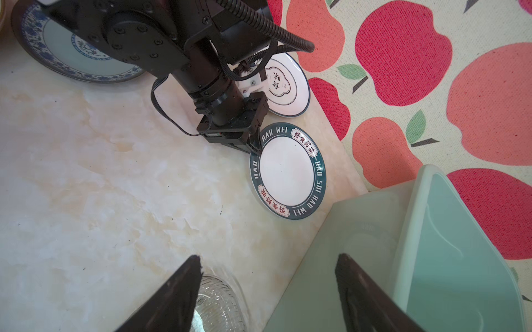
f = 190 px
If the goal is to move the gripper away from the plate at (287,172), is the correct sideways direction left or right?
left
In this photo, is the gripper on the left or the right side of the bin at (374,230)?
left
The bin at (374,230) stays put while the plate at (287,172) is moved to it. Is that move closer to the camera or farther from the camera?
closer
